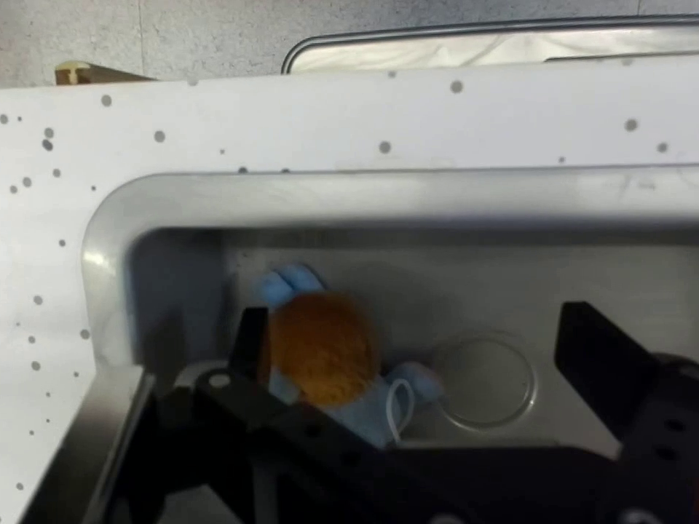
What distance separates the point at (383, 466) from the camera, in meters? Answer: 0.081
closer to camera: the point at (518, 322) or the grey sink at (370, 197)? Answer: grey sink at (370, 197)
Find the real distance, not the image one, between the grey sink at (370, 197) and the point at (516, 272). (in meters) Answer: 0.101
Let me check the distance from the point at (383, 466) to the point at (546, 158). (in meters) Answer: 0.090
